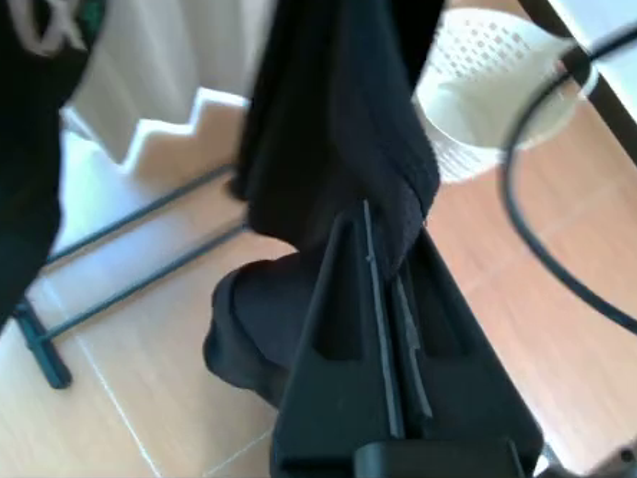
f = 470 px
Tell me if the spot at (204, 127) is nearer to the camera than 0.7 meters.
No.
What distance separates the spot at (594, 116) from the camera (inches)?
57.7
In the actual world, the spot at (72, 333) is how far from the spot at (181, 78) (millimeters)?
669
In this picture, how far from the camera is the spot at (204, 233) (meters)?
1.231
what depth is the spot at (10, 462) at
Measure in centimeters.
107.6
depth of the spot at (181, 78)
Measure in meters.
1.147
